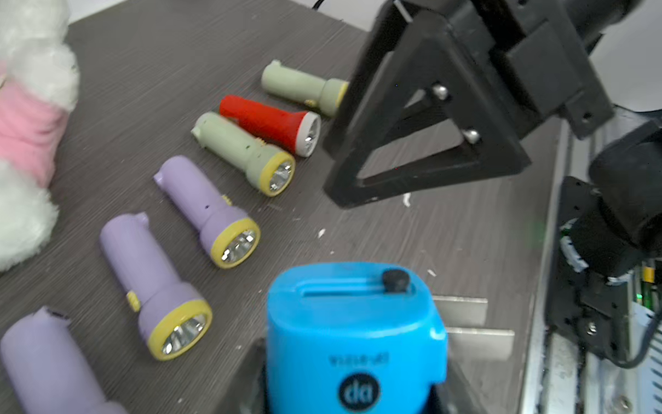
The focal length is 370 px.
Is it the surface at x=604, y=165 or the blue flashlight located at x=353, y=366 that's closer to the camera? The blue flashlight located at x=353, y=366, it seems.
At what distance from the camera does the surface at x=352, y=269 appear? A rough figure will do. Roughly 91 millimetres.
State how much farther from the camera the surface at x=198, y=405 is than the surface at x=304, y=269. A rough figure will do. It's 203 millimetres farther away.
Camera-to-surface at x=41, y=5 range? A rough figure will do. The depth is 359 millimetres.
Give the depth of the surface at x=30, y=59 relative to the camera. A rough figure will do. I'd estimate 295 millimetres.
